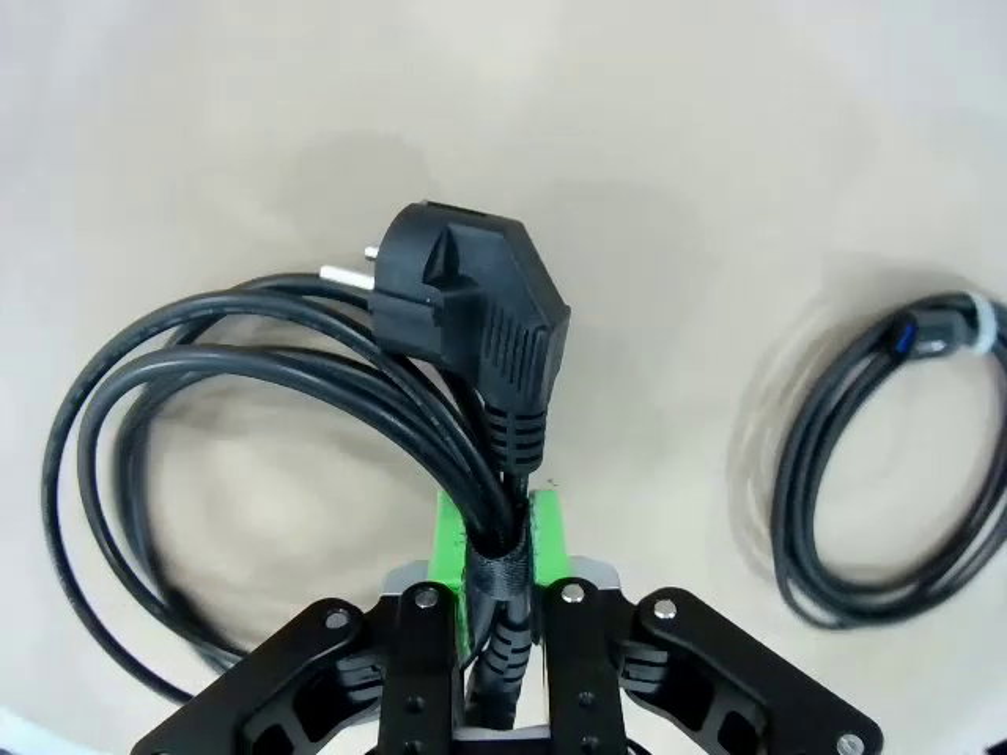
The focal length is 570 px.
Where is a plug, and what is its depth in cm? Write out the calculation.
Pixel: (466, 299)
Edge pixels: (395, 218), (548, 401)
Apparent size = √((548 − 395)² + (401 − 218)²) = 239 px
True size ≈ 5.0 cm
Distance = focal length × true size ÷ apparent size = 570 × 5.0 ÷ 239 = 11.9 cm
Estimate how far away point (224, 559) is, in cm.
18.2
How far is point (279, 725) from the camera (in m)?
0.08
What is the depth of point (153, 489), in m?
0.17
